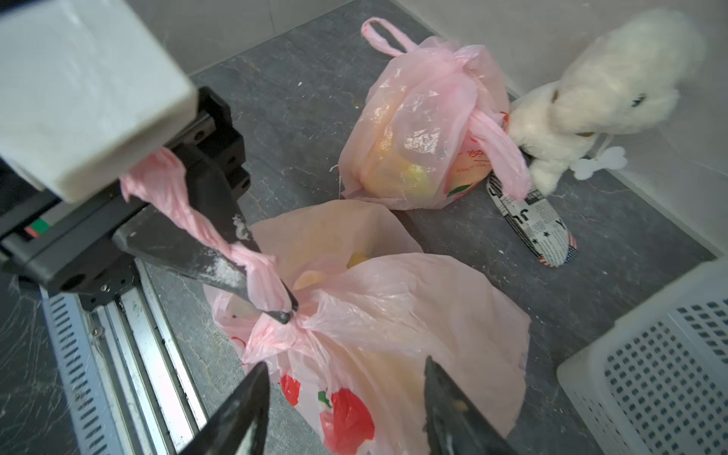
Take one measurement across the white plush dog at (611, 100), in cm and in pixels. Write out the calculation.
Real size ≈ 10.2 cm
Edges: (581, 54), (632, 132)
Size in pixels = √((632 - 581)² + (132 - 54)²) = 93 px
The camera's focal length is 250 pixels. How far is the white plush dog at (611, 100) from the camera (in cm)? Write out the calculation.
Distance = focal length · real size / size in pixels = 250 · 10.2 / 93 = 27.4 cm
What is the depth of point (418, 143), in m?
0.30
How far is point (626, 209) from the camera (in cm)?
41.5
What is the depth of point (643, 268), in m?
0.38
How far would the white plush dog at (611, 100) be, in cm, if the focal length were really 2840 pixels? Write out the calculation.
Distance = focal length · real size / size in pixels = 2840 · 10.2 / 93 = 311.5 cm
